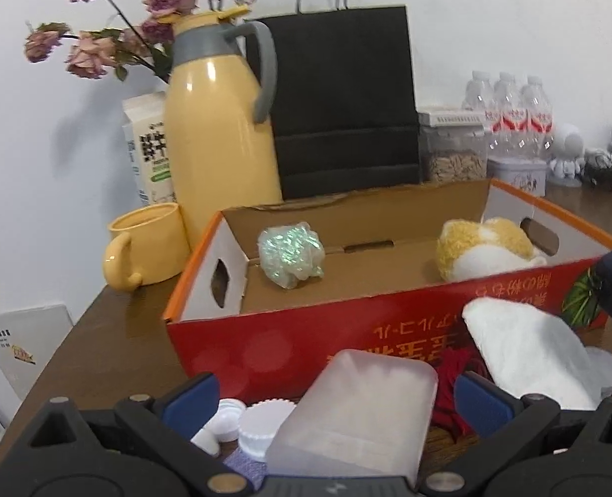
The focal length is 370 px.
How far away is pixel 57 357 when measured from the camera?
0.308 metres

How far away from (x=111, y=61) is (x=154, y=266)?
0.301m

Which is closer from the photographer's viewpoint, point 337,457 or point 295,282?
point 337,457

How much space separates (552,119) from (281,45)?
582mm

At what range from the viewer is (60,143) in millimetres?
646

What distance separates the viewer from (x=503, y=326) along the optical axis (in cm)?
18.2

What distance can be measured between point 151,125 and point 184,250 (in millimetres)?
194

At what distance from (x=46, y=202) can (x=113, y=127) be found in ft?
0.810

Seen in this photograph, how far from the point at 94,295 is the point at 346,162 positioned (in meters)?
0.645

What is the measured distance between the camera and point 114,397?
24.7cm

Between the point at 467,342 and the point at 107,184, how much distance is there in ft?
2.379

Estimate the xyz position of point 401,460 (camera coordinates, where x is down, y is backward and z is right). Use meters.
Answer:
(0.087, -0.132, 0.039)

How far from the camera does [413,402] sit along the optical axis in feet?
0.521

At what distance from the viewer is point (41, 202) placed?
27.14 inches

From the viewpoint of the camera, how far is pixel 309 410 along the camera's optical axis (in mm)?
158

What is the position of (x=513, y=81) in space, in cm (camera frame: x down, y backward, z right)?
(-34.4, -60.2, 39.8)

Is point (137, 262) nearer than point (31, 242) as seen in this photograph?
Yes

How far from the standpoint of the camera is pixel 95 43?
390mm

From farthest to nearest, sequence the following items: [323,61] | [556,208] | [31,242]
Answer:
[31,242] > [323,61] > [556,208]

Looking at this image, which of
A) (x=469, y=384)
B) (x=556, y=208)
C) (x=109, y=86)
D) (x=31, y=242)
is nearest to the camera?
(x=469, y=384)

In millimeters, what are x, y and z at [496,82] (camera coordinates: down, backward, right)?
(-342, -619, 368)

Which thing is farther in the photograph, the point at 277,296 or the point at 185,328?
the point at 277,296

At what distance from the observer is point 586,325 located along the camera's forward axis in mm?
228
